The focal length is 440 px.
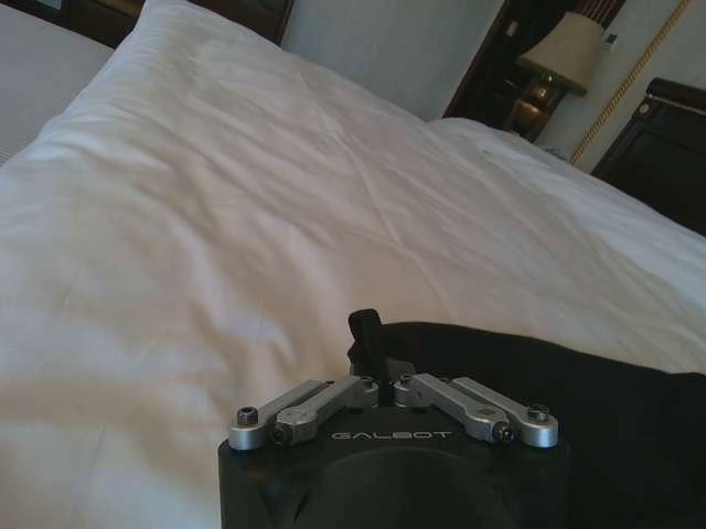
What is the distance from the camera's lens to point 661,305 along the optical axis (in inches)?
29.58

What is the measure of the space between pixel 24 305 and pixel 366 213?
1.033 feet

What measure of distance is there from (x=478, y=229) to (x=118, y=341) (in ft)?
1.666

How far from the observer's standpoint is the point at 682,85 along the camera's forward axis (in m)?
1.955

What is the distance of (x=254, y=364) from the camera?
221 millimetres

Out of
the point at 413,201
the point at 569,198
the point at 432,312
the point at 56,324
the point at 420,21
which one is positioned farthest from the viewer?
the point at 420,21

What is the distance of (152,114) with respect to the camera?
0.435 m

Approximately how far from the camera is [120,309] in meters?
0.210

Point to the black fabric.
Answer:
(574, 419)

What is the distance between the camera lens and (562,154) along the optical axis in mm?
2377

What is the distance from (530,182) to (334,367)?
3.990 ft

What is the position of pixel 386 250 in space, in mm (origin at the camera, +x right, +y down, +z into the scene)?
(28, -18, 390)

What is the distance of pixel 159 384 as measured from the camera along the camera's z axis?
19.0 cm

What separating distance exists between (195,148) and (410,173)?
37.6 centimetres

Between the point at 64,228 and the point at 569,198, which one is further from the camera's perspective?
the point at 569,198

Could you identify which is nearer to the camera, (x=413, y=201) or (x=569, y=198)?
(x=413, y=201)

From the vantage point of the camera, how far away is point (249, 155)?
1.491 feet

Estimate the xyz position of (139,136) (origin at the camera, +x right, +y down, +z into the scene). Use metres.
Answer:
(-0.188, -0.117, 0.376)
